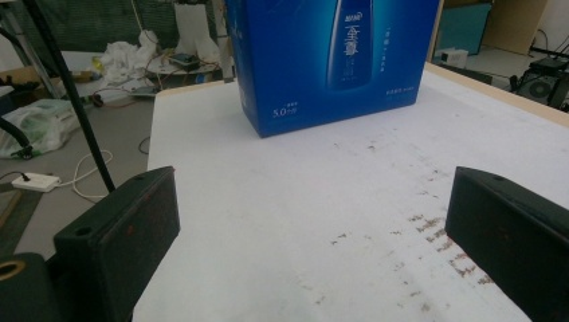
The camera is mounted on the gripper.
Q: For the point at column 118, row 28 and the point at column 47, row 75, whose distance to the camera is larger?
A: point at column 118, row 28
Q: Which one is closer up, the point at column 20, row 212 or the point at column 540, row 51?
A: point at column 20, row 212
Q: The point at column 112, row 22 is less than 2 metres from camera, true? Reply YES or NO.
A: NO
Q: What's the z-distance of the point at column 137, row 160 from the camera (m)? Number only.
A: 1.93
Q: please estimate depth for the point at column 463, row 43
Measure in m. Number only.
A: 2.71
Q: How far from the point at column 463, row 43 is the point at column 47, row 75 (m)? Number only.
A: 4.04
